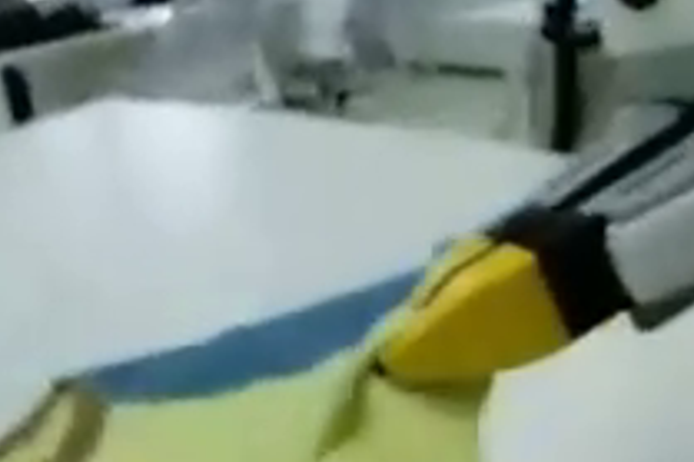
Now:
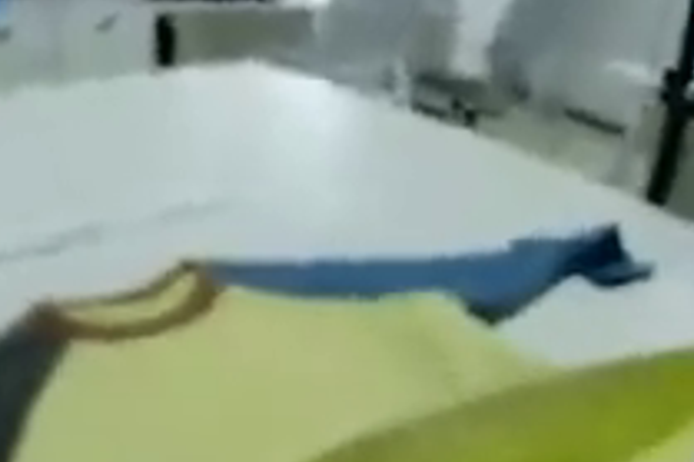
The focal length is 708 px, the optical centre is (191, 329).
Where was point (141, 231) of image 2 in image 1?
[3, 345]
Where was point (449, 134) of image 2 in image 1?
[326, 129]
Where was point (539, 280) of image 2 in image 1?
hidden
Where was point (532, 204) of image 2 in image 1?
[440, 199]
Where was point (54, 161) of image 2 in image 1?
out of view
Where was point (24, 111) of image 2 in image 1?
out of view
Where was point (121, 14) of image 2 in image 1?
out of view
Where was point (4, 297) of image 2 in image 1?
out of view
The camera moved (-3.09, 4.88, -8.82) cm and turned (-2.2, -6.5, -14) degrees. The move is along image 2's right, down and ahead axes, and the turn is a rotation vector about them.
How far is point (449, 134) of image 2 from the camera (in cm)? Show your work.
Match in image 1: (326, 129)
Lens distortion: too large to triangulate
Estimated depth ~ 88.9 cm
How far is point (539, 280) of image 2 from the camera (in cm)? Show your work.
Match in image 1: hidden, so can't triangulate
Estimated depth ~ 49.6 cm
